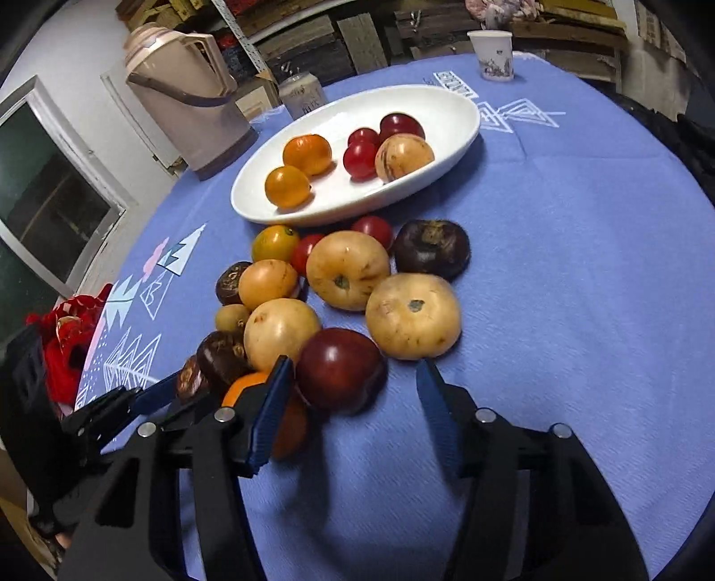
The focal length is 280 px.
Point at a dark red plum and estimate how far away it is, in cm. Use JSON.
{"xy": [342, 369], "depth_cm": 11.0}
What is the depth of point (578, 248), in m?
0.124
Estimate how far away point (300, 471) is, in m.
0.120
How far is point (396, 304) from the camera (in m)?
0.121
